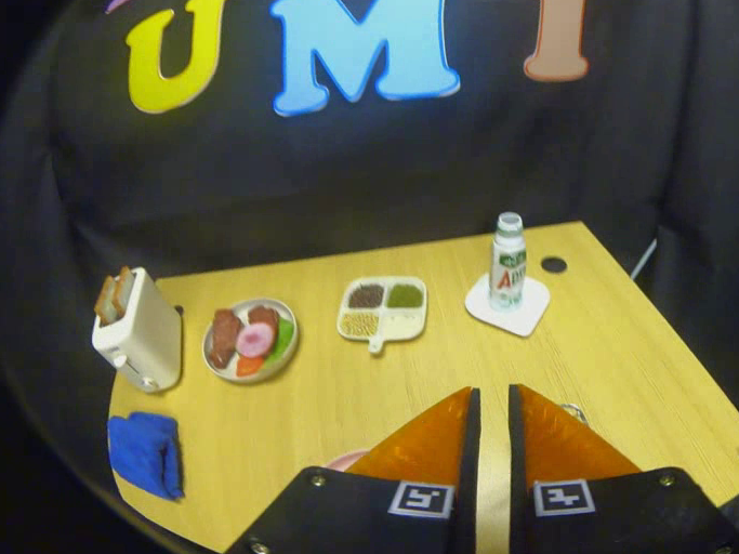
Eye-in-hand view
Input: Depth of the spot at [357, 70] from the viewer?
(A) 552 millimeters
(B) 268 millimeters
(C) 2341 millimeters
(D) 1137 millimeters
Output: (A)
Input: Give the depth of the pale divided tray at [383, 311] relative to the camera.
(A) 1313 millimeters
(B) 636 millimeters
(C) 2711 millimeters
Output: (B)
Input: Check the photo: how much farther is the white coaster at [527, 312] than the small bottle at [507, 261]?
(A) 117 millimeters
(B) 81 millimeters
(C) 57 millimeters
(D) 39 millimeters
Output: (B)
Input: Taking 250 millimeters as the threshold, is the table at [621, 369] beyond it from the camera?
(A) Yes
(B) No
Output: (A)
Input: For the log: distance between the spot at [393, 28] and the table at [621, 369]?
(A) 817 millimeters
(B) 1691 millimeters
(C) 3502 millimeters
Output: (A)
